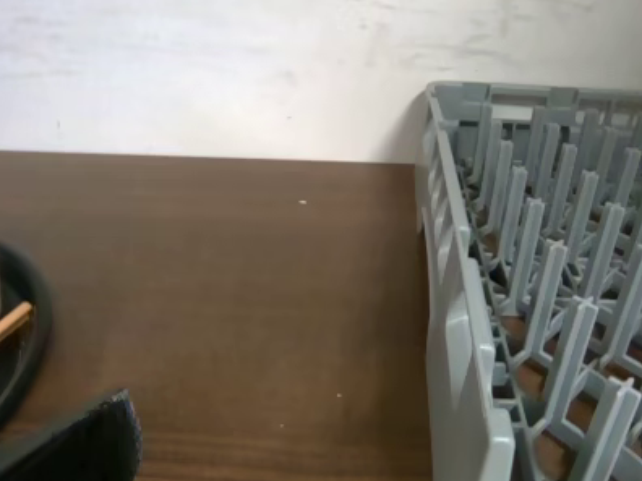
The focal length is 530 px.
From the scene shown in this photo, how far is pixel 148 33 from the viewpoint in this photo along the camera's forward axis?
56.8 cm

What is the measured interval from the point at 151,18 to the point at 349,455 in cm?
48.1

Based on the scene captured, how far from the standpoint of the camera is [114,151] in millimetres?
644

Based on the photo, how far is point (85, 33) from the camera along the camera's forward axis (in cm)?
57.6

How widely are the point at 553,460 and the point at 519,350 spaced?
76mm

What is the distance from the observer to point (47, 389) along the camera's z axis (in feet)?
1.105

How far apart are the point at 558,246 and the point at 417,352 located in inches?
4.81

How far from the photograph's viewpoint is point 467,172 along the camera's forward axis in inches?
21.32

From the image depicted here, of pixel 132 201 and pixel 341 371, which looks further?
pixel 132 201

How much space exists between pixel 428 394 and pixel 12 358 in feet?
0.852

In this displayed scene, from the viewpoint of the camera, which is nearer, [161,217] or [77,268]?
[77,268]

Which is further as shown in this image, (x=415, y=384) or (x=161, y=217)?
(x=161, y=217)

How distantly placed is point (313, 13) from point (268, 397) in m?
0.393

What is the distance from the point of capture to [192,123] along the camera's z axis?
61.6 cm

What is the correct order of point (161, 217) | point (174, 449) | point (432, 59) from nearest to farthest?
1. point (174, 449)
2. point (161, 217)
3. point (432, 59)

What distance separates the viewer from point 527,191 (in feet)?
1.738

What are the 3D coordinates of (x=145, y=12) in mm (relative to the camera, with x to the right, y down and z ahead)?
(-179, -236, 557)

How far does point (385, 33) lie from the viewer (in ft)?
1.769

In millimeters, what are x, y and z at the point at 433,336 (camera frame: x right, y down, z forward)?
(66, 56, 304)

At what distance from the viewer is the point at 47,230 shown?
19.54 inches

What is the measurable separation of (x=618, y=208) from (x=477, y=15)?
28.7 centimetres

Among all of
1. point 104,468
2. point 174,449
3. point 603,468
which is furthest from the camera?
point 174,449

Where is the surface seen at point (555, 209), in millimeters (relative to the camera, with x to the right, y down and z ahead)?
(214, -28, 459)
